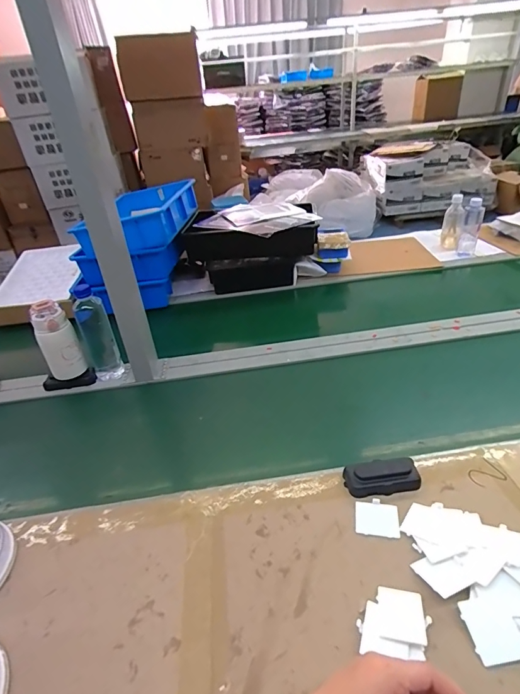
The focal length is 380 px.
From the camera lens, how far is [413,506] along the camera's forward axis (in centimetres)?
53.4

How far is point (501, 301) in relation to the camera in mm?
1316

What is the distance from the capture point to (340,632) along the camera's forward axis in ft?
1.377

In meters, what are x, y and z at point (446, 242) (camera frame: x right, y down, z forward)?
(0.653, -0.365, 1.347)

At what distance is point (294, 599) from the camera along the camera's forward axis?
0.453 meters

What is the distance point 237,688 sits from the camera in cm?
38.7

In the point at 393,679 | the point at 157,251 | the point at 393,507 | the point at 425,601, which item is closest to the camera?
the point at 393,679

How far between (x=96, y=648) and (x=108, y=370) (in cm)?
56.2

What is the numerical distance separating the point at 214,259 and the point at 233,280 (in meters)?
0.130

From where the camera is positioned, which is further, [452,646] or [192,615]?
[192,615]

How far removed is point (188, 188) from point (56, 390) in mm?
752

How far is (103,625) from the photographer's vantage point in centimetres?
44.8

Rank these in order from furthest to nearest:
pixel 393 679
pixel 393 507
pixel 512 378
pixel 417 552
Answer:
1. pixel 512 378
2. pixel 393 507
3. pixel 417 552
4. pixel 393 679

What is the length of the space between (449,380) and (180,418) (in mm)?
548

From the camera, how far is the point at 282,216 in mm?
1193

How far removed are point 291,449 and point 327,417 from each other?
98 millimetres

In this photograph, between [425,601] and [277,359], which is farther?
[277,359]

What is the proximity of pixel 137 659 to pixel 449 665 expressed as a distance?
327mm

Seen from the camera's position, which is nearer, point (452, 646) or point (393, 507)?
point (452, 646)

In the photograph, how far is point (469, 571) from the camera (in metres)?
0.449

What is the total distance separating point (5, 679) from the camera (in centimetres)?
40.1

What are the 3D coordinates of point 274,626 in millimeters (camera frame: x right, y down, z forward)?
(16, 313, 430)

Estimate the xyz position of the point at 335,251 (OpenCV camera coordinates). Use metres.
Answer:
(0.235, -0.296, 1.193)
